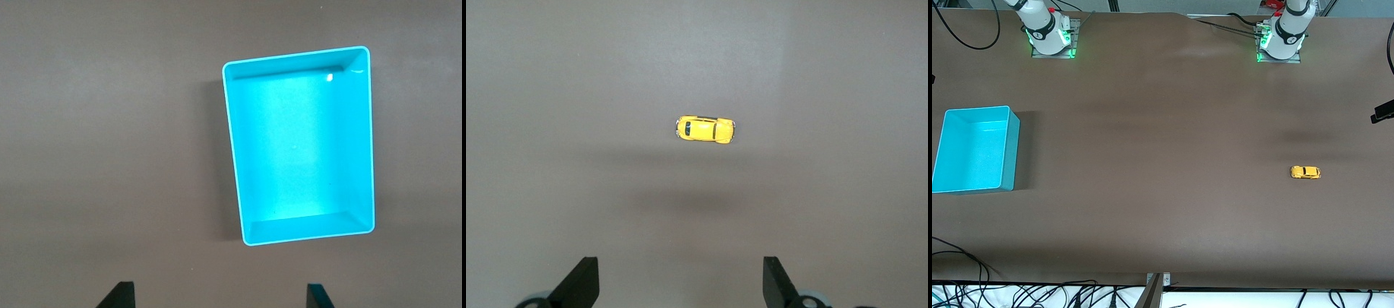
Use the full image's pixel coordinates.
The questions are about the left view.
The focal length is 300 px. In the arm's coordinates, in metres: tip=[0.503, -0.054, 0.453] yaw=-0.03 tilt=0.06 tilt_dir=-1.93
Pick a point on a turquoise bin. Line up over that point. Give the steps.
Turquoise bin: pixel (363, 145)
Where the gripper would land: (238, 182)
Offset right in the picture ≈ 0.223 m
Offset up in the picture ≈ 0.060 m
Picture right, in the arm's axes = (cos(yaw), sin(yaw)) = (cos(-0.03), sin(-0.03)) = (1.000, -0.030)
Picture up, in the arm's axes = (-sin(yaw), cos(yaw)) = (0.030, 1.000)
Move = offset right · picture right + offset up · picture up = 0.223 · (1.000, -0.030) + 0.060 · (0.030, 1.000) = (0.225, 0.053) m
Goal = tip + move = (0.503, -0.054) + (0.225, 0.053) = (0.728, -0.001) m
Distance to move = √(0.225² + 0.053²) = 0.231 m
Already lined up (within 0.02 m)? 0.231 ≥ 0.02, so no
